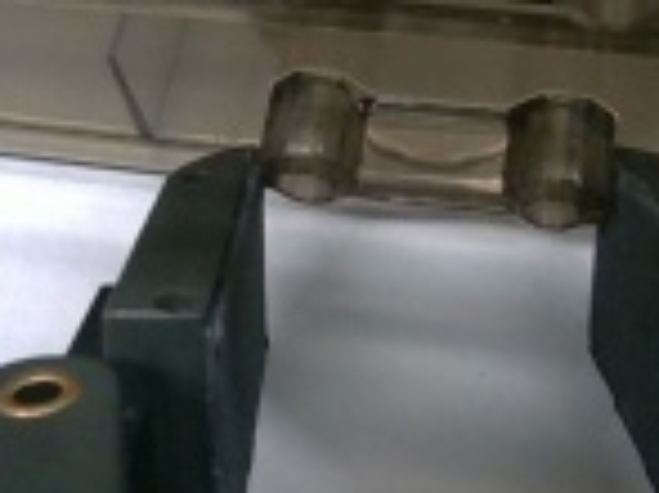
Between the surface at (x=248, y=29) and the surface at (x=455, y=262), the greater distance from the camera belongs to the surface at (x=455, y=262).
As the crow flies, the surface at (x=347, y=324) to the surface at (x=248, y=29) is 41 millimeters.
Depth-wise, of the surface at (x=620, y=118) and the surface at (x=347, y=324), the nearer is the surface at (x=620, y=118).
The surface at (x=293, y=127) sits 86 millimeters from the camera.
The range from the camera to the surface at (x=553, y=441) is 105 millimeters.
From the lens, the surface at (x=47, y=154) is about 122 millimeters away.
